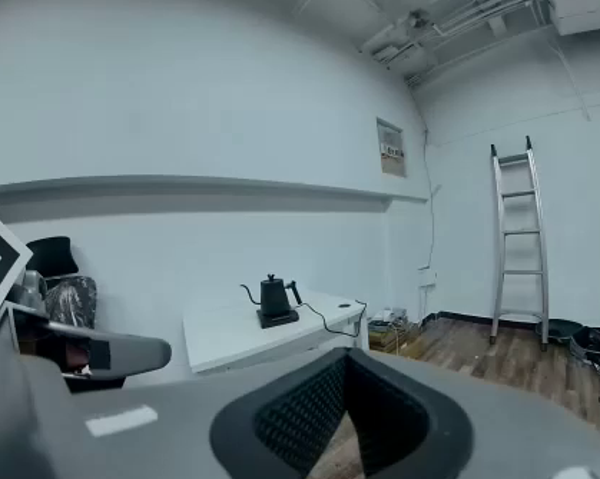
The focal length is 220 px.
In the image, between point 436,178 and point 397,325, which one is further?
point 436,178

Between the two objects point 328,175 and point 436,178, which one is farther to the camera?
point 436,178

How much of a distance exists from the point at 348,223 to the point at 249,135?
3.337 ft

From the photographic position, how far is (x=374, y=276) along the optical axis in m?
1.889

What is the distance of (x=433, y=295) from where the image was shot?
214.9cm

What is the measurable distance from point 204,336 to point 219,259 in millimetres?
521

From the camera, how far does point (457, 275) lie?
1937 millimetres

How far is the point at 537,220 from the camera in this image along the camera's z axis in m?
1.200

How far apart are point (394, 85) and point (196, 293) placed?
106.67 inches

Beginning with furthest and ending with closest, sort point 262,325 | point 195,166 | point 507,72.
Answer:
point 507,72, point 195,166, point 262,325

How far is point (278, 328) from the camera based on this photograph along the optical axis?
0.870 m

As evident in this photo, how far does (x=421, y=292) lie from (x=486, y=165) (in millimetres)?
1552

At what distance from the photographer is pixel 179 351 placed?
44.14 inches

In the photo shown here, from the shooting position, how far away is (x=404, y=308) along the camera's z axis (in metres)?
1.953

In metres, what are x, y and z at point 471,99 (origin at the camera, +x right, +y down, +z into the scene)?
(1.750, -1.574, 1.601)

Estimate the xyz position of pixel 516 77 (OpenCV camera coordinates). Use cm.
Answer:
(201.0, -169.0, 114.3)

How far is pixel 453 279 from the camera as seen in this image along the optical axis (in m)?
1.981

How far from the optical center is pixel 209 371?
25.79 inches

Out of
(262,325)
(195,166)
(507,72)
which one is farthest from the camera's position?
(507,72)

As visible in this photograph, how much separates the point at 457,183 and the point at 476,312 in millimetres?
1464

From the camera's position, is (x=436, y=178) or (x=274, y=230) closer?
(x=274, y=230)

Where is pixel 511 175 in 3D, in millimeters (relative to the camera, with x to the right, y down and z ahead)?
(1962, -649, 1374)

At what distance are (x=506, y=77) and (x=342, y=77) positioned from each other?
1.727 metres
